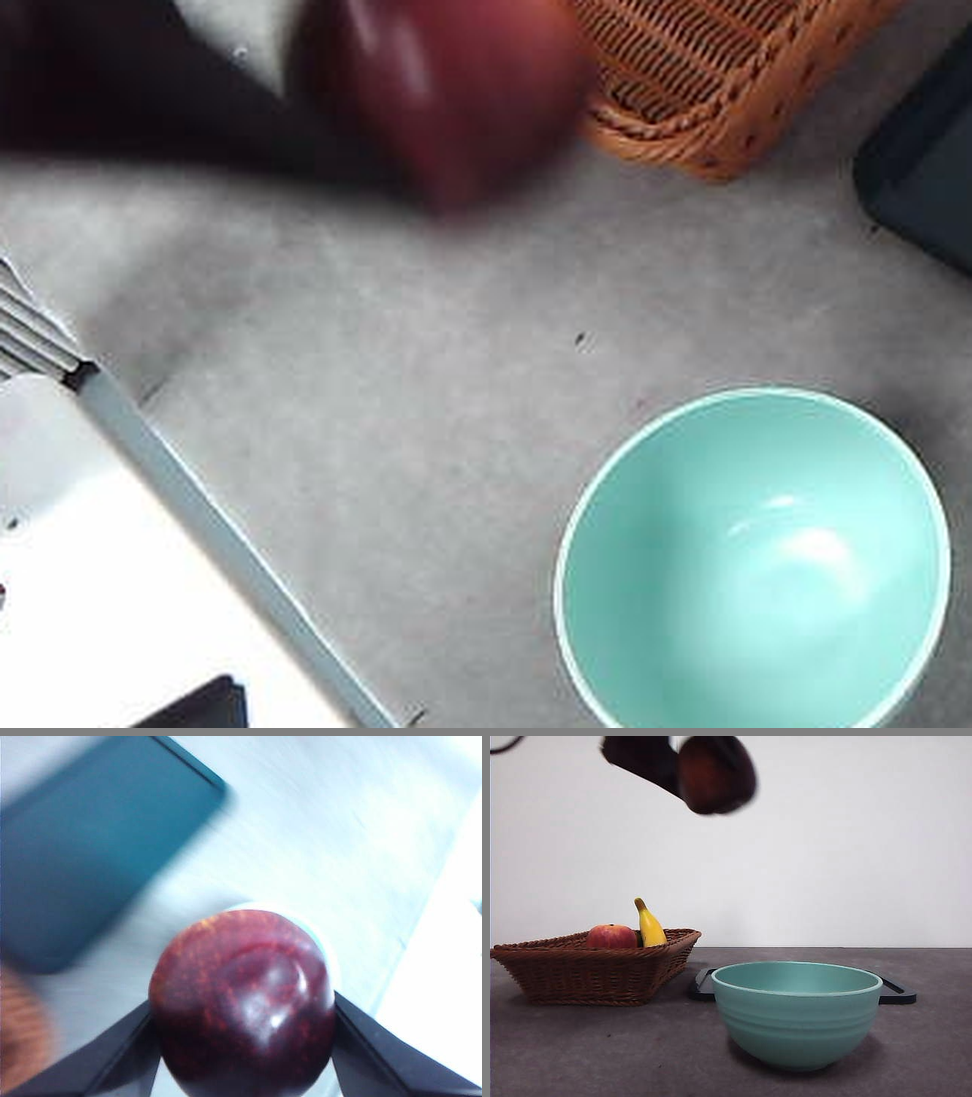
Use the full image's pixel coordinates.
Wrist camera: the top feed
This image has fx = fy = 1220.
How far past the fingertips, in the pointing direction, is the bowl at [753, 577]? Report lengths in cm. 25.7 centimetres or so.
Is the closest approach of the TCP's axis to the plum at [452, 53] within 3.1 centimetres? No.
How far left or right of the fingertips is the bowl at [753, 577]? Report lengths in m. 0.037 metres to the right.
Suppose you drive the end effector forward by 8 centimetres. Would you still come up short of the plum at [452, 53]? Yes.
